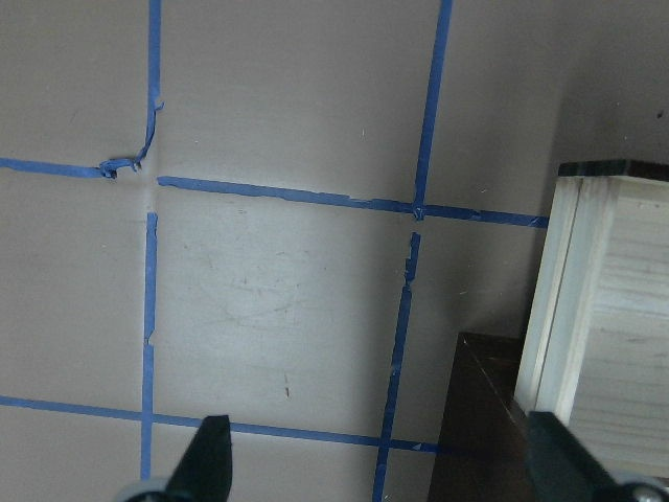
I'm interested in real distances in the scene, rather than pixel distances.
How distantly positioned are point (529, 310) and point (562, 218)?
0.16 m

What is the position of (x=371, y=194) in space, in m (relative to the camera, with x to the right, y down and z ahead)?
(0.031, -0.053, 0.434)

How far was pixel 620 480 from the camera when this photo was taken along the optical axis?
34.3cm

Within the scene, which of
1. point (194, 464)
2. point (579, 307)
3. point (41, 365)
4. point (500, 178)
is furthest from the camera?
point (41, 365)

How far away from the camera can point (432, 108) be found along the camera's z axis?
41.7 cm

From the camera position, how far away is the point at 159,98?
421 millimetres

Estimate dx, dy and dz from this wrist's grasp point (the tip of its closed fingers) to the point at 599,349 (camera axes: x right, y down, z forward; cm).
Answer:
(16.7, 0.9, 17.2)

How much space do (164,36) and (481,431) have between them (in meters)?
0.41

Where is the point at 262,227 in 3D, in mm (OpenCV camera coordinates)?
(-68, -23, 443)

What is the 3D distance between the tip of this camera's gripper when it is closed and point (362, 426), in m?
0.34

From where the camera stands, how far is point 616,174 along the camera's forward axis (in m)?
0.25

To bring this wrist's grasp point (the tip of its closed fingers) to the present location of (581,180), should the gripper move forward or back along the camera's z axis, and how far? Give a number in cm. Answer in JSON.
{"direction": "forward", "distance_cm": 13.6}

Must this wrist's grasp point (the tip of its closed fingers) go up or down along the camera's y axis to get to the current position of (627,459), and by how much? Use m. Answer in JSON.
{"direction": "down", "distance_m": 0.090}

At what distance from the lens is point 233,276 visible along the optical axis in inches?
17.88

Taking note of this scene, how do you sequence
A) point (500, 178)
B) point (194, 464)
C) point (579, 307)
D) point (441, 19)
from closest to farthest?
point (194, 464) < point (579, 307) < point (441, 19) < point (500, 178)

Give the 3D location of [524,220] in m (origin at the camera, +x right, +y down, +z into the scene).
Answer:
(0.168, -0.029, 0.437)

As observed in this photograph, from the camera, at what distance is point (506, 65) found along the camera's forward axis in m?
0.41

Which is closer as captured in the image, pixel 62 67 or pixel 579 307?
pixel 579 307

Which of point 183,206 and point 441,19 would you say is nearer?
point 441,19

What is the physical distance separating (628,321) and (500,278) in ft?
0.43

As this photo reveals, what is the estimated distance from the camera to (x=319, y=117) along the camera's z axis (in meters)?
0.42

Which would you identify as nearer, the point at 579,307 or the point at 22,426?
the point at 579,307

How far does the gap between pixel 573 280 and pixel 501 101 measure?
0.19 metres

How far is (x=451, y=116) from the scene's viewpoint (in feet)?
1.37

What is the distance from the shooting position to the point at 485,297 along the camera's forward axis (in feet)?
1.49

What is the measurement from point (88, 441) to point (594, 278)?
492mm

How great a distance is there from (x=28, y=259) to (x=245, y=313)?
8.22 inches
